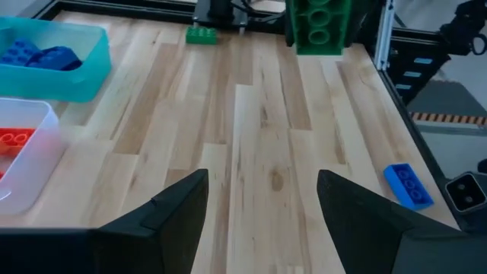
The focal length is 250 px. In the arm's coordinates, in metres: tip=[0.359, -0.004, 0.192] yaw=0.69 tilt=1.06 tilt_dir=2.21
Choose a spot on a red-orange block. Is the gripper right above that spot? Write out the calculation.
Red-orange block: pixel (14, 136)
Going straight down, the gripper lands: below the picture
Error right in the picture: about -0.295 m
Error up in the picture: about 0.149 m
Picture right, in the arm's axes = (cos(yaw), sin(yaw)) = (cos(0.69), sin(0.69)) = (0.771, 0.637)
Picture up, in the arm's axes = (-sin(yaw), cos(yaw)) = (-0.637, 0.771)
Move = error right * picture right + error up * picture up = -0.295 * (0.771, 0.637) + 0.149 * (-0.637, 0.771) = (-0.322, -0.073) m
New position = tip + move = (0.359, -0.004) + (-0.322, -0.073) = (0.037, -0.077) m
Distance to move = sqrt((-0.322)^2 + (-0.073)^2) = 0.330 m
Lined up (within 0.02 m)? 0.330 >= 0.02, so no
